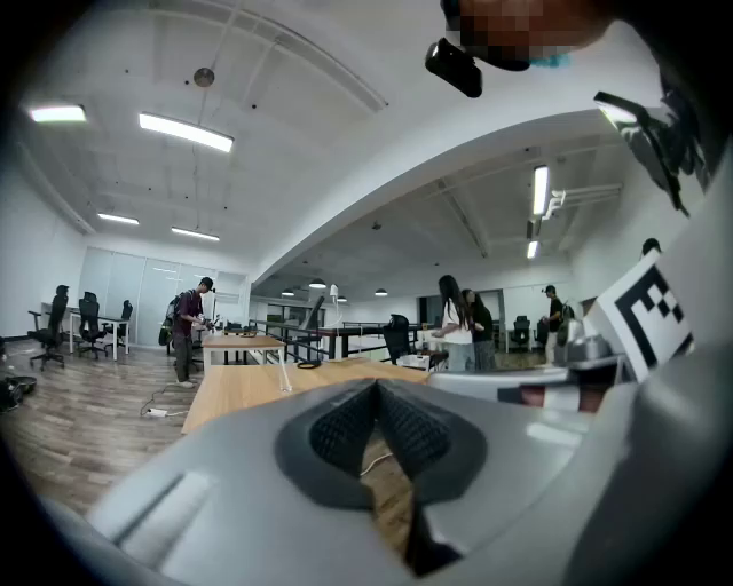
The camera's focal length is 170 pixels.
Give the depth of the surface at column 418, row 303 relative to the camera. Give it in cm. about 571.0cm
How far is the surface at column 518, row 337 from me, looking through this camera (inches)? about 158.3in
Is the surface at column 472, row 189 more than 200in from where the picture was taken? no
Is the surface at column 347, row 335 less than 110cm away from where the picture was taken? no
